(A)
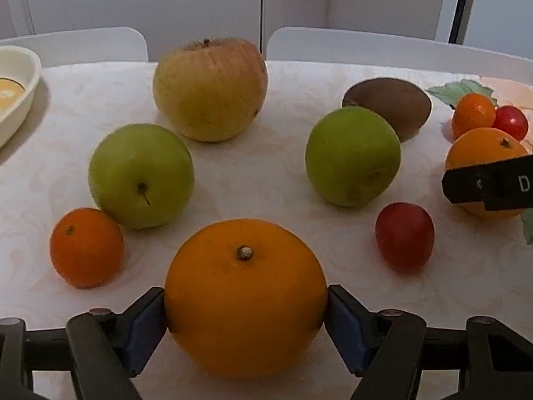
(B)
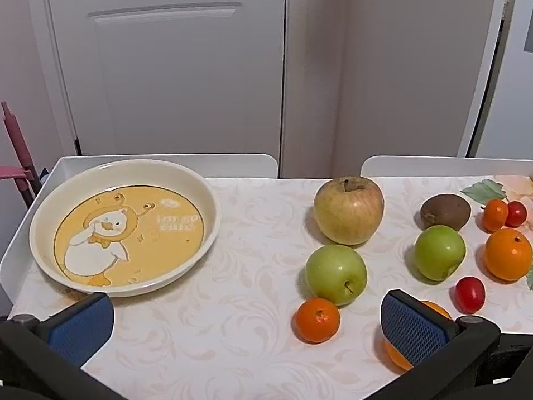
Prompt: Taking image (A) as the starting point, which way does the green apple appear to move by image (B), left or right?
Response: right

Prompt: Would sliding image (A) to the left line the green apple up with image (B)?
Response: no

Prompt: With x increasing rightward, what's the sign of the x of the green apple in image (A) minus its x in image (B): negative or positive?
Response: negative

